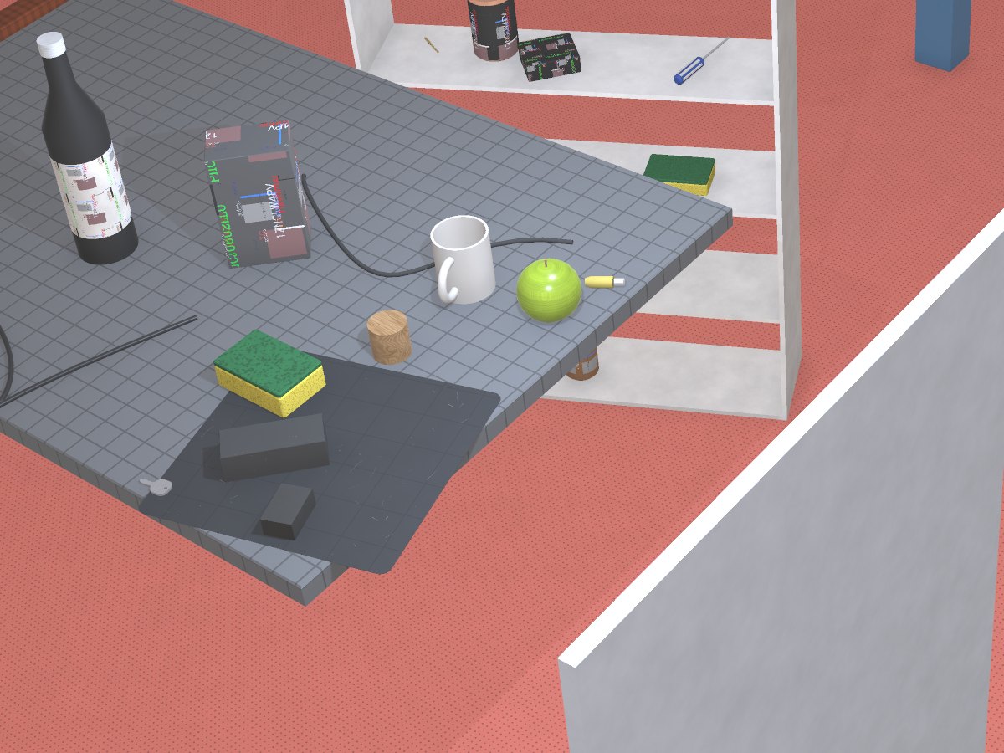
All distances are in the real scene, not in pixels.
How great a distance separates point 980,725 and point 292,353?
1.092 m

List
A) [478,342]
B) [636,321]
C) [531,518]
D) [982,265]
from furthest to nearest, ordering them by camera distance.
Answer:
1. [636,321]
2. [531,518]
3. [478,342]
4. [982,265]

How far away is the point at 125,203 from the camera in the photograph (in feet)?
8.403

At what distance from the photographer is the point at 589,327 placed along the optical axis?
2.390 m

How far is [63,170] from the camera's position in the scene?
249.8 centimetres

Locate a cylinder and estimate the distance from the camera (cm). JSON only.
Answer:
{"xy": [389, 337], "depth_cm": 235.1}

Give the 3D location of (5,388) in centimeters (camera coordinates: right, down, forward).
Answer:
(-57.2, 1.4, 240.8)

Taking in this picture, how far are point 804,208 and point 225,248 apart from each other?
1802 mm

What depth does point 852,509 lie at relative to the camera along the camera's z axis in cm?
218.7

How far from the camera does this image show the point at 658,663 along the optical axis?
1957mm

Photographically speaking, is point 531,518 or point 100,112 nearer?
point 100,112

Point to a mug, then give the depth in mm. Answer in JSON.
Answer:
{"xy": [463, 259], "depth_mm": 2406}

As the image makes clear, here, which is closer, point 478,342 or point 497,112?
point 478,342

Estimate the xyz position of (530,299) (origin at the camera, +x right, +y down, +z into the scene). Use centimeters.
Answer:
(3.2, -8.7, 236.5)

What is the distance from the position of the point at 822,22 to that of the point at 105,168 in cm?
243.9

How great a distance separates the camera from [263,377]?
2.326 metres

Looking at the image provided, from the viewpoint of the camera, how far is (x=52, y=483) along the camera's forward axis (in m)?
3.690

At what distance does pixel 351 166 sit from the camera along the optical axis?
2691mm

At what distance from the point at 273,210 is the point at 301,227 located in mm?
42
